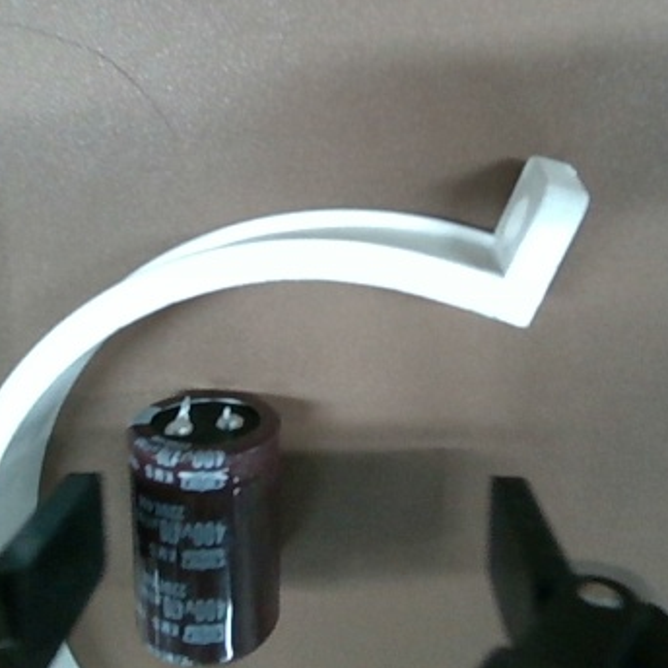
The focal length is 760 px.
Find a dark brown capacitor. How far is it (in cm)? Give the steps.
Position in the image: (200, 525)
Edges: (134, 528), (280, 528)
Apparent size = 280 − 134 = 146 px
Actual size ≈ 2.7 cm
Depth = focal length × actual size / apparent size = 760 × 2.7 / 146 = 14.1 cm
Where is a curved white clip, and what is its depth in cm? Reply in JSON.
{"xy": [278, 263], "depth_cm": 13.1}
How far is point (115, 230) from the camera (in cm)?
16.0
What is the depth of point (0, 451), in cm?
14.6
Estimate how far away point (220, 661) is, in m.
0.140
